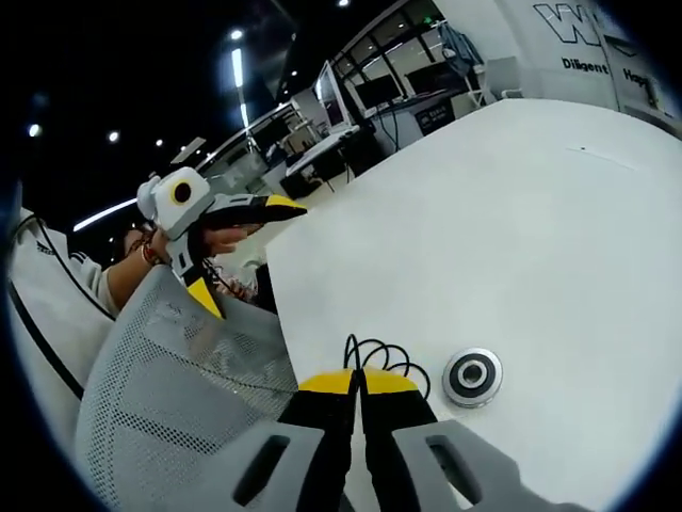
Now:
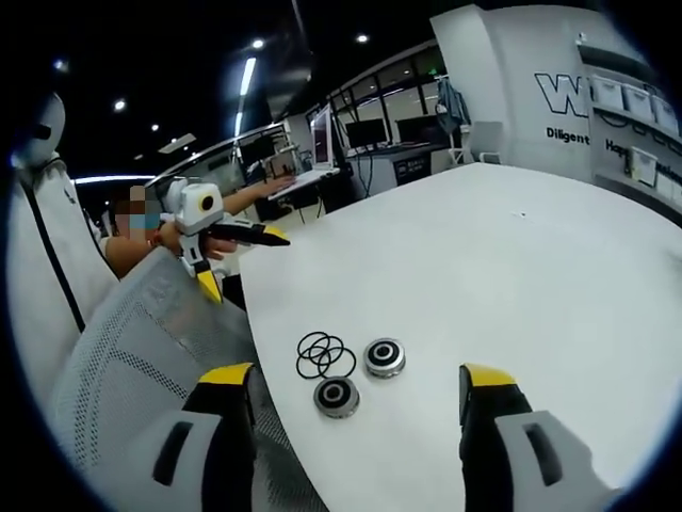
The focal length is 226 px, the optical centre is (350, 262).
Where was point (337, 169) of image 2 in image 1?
[356, 126]
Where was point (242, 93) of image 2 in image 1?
[238, 84]
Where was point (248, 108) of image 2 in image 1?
[250, 97]
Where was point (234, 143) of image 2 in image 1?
[247, 133]
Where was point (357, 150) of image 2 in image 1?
[373, 110]
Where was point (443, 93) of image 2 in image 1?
[446, 37]
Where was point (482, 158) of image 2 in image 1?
[505, 96]
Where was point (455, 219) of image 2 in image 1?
[510, 158]
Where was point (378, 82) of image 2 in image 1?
[376, 41]
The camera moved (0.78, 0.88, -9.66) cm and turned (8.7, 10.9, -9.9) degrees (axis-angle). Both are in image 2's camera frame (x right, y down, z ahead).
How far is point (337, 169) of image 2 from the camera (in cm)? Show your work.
Match in image 1: (356, 126)
Lens distortion: too large to triangulate
Depth: about 74.6 cm
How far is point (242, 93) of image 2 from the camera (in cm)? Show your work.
Match in image 1: (238, 84)
Lens distortion: too large to triangulate
Depth: about 269.9 cm
